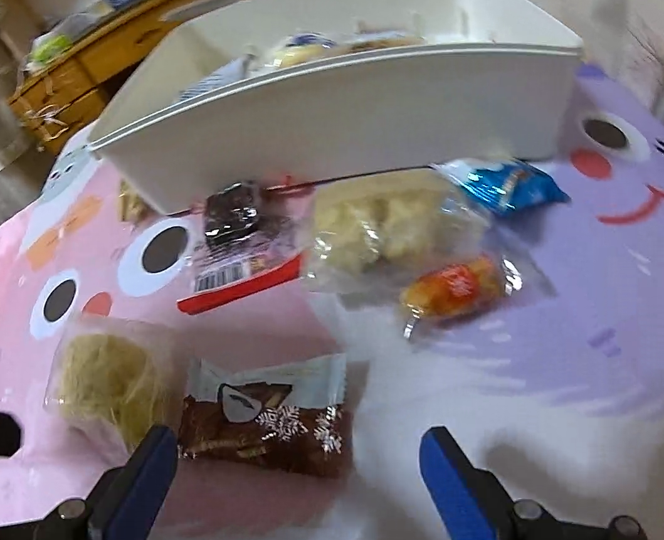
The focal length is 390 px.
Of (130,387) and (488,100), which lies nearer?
(130,387)

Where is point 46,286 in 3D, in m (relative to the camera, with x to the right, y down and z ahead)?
(-0.257, 0.006, 0.278)

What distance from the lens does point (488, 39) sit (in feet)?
0.977

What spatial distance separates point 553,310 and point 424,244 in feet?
0.243

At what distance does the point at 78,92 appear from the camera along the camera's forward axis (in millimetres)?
1021

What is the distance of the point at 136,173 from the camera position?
8.94 inches

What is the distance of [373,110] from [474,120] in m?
0.059

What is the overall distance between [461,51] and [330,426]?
0.616 feet

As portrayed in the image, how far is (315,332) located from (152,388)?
8.8 centimetres

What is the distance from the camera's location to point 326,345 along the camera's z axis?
0.603ft

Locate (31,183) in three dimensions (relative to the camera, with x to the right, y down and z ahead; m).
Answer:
(-1.158, -0.398, 1.148)

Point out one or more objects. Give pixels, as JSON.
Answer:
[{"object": "clear-wrapped yellow noodle cake", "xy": [111, 382]}]

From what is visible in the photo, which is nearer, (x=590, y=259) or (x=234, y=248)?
(x=590, y=259)

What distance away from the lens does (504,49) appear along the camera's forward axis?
0.157 meters

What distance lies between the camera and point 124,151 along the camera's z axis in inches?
8.18

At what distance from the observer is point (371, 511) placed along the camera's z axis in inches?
5.32

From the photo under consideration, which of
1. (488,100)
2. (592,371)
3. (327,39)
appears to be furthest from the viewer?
(327,39)

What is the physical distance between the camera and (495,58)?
6.39 inches
